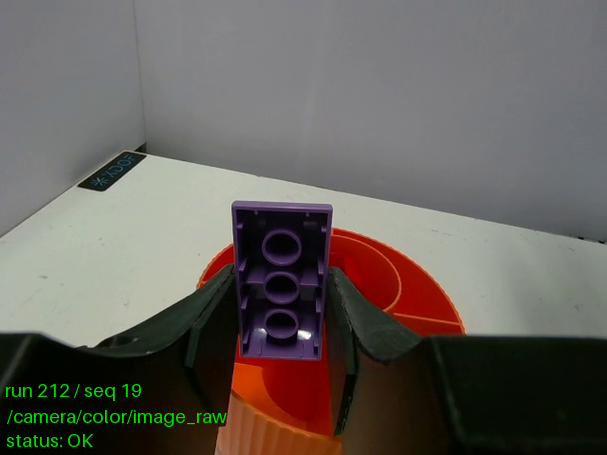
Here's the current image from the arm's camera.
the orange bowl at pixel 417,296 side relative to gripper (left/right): right
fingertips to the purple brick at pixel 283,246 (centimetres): 2.5
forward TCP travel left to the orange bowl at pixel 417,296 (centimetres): 4.0
